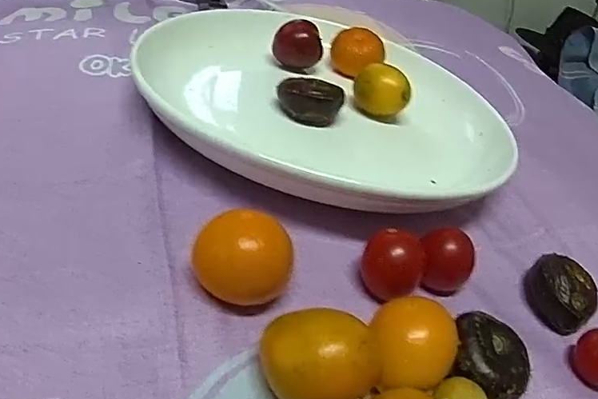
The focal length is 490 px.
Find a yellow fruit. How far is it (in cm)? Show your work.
Position in the image: (319, 358)
Edge pixels: (266, 377), (375, 344)
Apparent size = √((375 − 266)² + (377 − 344)²) = 114 px
Real size ≈ 3.7 cm
Depth = focal length × real size / apparent size = 490 × 3.7 / 114 = 15.9 cm
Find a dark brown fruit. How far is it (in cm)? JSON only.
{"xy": [492, 358], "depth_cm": 17.3}
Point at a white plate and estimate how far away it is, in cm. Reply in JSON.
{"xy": [204, 69], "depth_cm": 32.1}
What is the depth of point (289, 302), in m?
0.200
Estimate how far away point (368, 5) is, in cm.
50.1
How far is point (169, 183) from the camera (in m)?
0.237
